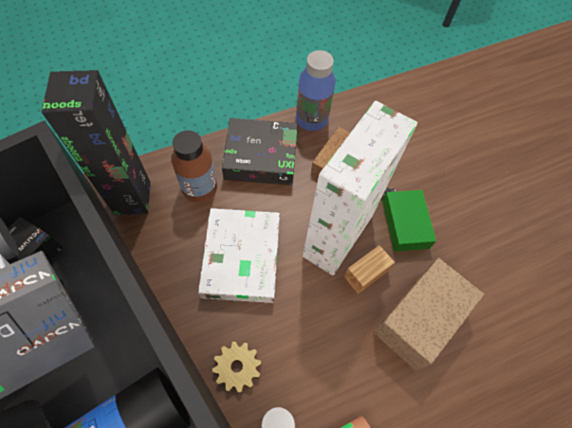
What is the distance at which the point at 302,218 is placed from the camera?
0.515m

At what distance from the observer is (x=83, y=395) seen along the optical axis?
41.5 cm

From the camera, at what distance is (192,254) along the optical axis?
0.488 metres

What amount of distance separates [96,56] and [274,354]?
1.392 m

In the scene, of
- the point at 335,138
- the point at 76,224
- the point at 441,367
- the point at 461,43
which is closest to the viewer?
the point at 441,367

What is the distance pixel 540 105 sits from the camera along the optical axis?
1.997ft

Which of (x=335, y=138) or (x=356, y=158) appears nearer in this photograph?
(x=356, y=158)

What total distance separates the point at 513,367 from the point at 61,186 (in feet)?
1.718

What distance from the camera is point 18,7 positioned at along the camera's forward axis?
156.7 centimetres

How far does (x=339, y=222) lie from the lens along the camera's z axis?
376 millimetres

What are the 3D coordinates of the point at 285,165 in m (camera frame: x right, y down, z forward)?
(-0.001, -0.058, 0.514)

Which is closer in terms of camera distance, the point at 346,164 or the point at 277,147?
the point at 346,164

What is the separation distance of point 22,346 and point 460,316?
379mm

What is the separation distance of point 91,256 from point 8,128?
1.105m

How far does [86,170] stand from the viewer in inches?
16.55

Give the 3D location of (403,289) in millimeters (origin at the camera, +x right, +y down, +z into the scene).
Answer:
(131, 84, 480)

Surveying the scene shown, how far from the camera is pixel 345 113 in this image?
0.589 meters
